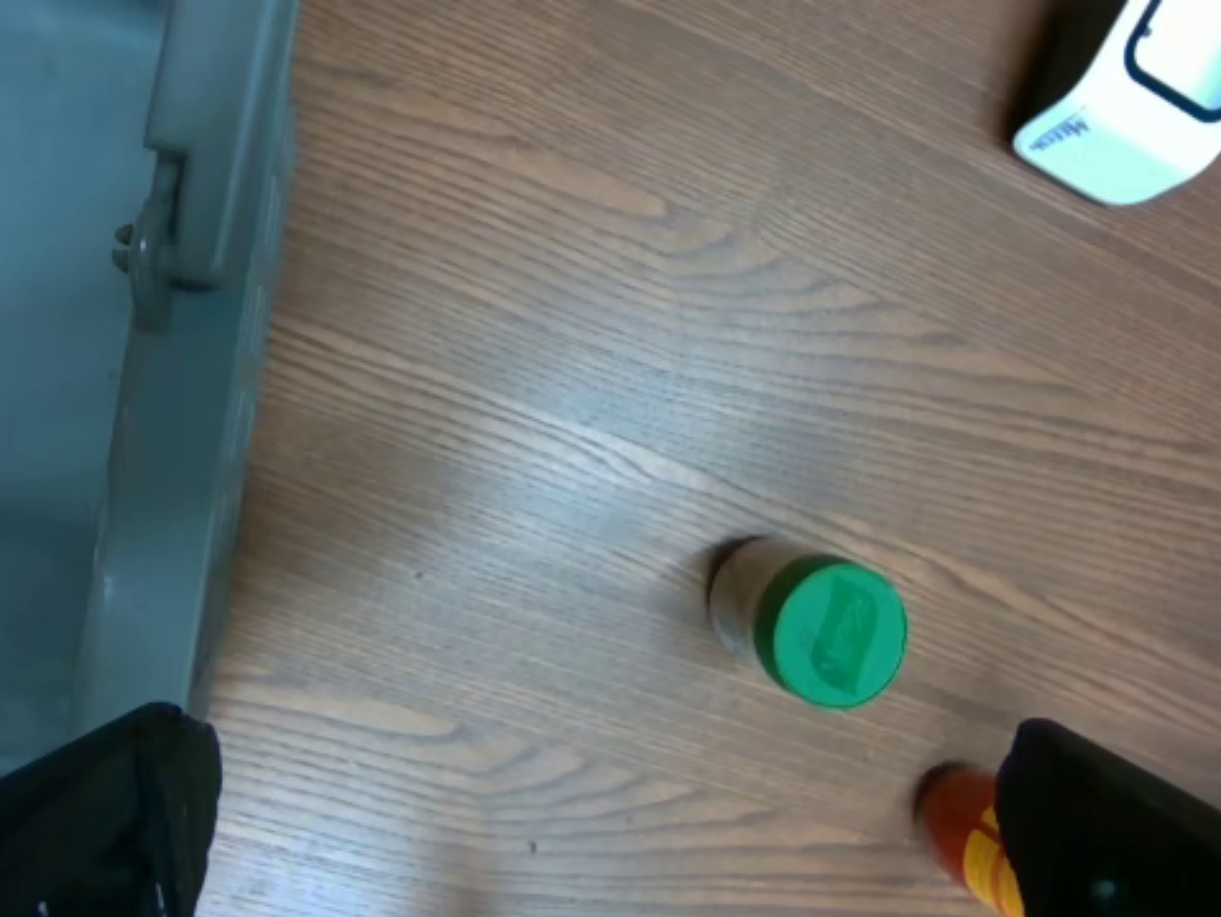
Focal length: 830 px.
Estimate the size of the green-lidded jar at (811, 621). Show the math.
Actual span ≈ 10.1 cm
Opposite edges: (714, 572), (901, 666)
Span in the image = √((901 − 714)² + (666 − 572)²) = 209 px
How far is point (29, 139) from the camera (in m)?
0.356
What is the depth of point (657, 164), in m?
0.424
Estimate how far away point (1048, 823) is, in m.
0.086
